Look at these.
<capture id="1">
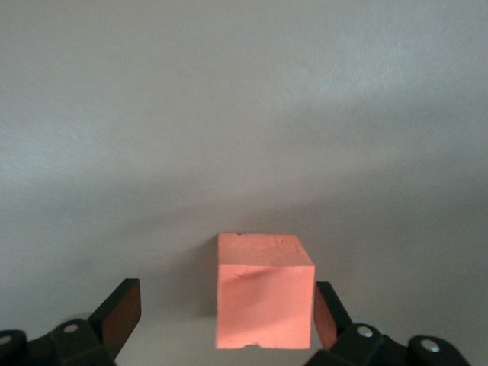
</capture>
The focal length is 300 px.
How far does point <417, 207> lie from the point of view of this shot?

23.7 centimeters

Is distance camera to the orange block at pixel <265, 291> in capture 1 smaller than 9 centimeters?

nope

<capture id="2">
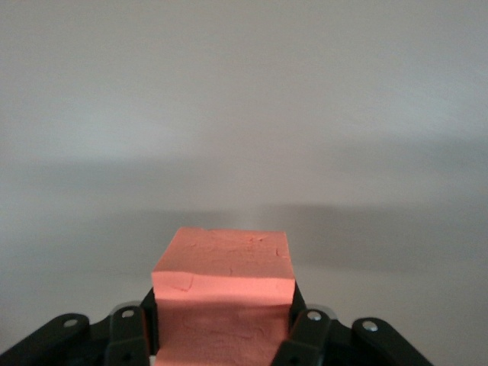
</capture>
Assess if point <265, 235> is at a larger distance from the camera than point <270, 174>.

nope

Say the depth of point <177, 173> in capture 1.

22.3 centimeters

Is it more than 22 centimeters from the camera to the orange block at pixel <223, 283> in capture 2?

nope

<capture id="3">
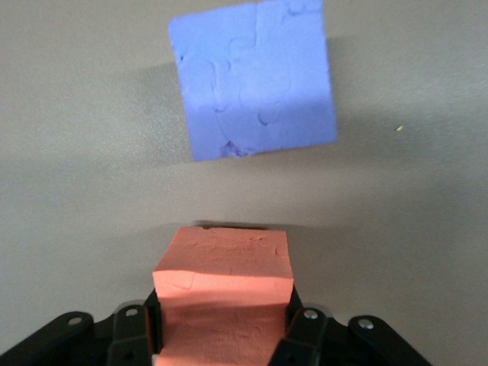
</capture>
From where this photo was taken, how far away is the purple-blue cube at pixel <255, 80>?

11.6 centimeters

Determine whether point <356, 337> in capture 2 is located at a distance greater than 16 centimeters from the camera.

nope

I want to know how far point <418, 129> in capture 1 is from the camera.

22.7 centimeters

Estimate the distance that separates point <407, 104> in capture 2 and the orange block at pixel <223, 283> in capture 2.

22.6 centimeters

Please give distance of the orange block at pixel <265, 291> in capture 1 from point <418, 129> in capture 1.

16.8 centimeters

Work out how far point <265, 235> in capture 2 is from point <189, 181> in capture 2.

14.1 centimeters

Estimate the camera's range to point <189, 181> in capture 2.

28.4 centimeters

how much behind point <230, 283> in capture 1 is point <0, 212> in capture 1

4.3 centimeters

